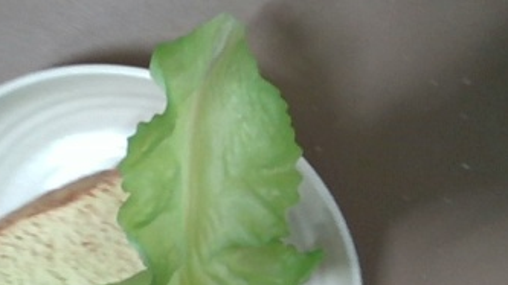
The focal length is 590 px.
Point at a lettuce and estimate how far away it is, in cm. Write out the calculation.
Location: (209, 172)
Opposite edges: (128, 196), (313, 269)
Span in the image = √((313 - 128)² + (269 - 196)²) = 199 px
True span ≈ 5.1 cm
Depth = focal length × true span / span in the image = 590 × 5.1 / 199 = 15.1 cm
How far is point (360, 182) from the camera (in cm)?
23.9
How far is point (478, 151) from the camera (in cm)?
22.4
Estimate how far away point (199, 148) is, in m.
0.148
